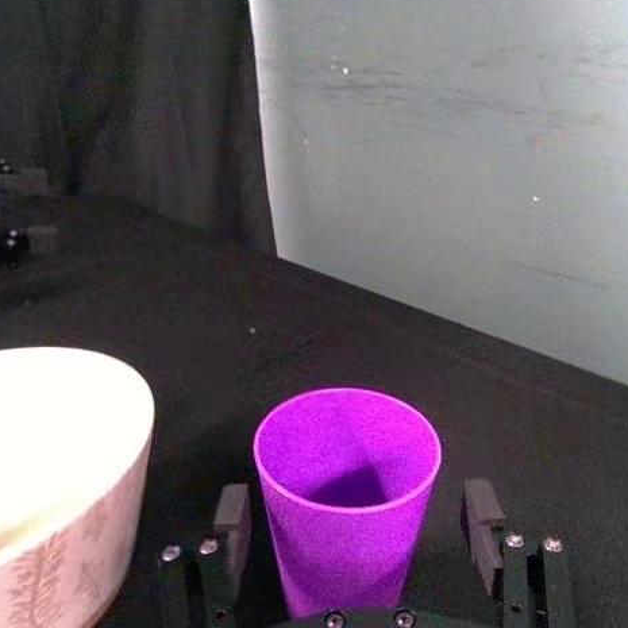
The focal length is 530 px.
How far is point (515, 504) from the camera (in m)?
0.288
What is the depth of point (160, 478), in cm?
30.4
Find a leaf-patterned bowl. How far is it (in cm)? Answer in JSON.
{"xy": [18, 446], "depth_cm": 25.8}
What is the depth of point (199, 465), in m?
0.313
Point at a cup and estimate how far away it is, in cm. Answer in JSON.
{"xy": [349, 458], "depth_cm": 21.4}
